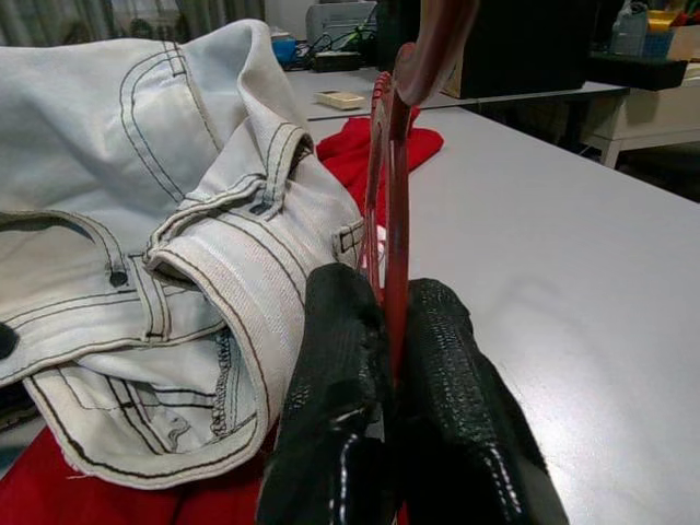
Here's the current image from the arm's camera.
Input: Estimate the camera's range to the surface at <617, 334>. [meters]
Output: About 0.252 m from the camera.
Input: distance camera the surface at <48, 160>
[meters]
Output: Depth: 0.225 m.
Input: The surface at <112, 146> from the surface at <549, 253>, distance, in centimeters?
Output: About 29.4 cm.
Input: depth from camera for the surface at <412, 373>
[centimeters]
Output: Maybe 6.5 cm.
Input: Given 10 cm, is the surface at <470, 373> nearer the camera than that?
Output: yes
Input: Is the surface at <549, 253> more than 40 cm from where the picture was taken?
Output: no
